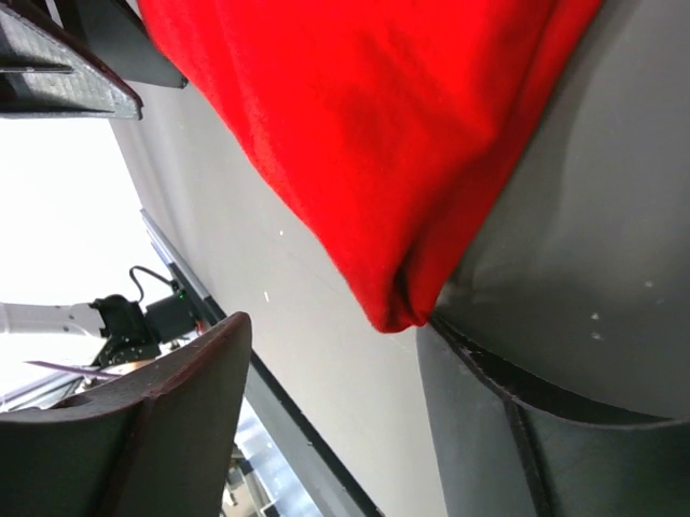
viewer distance to the spot at pixel (519, 136) (inches): 3.5
camera-to-spot at pixel (263, 92) distance (inches): 5.0
the spot at pixel (562, 125) depth value (inches): 3.3
closer: the spot at pixel (99, 135) or the spot at pixel (514, 352): spot at pixel (514, 352)
camera range to the spot at pixel (262, 71) (inches): 4.9
the spot at pixel (413, 334) observed depth (inches): 6.4
